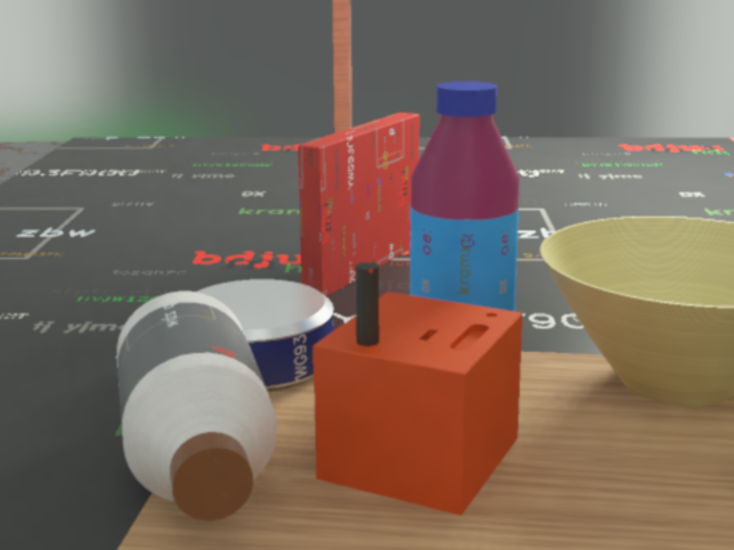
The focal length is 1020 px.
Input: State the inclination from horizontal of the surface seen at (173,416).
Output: 47 degrees
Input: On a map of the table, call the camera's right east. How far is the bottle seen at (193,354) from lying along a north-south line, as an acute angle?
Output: 15 degrees
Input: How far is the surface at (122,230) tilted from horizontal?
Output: 0 degrees
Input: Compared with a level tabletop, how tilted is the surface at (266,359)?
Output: 90 degrees
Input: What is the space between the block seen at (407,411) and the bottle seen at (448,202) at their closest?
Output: 3.5 centimeters
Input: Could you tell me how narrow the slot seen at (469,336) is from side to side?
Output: 0.9 centimeters
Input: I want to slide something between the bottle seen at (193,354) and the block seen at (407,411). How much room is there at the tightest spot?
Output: 1.7 centimeters
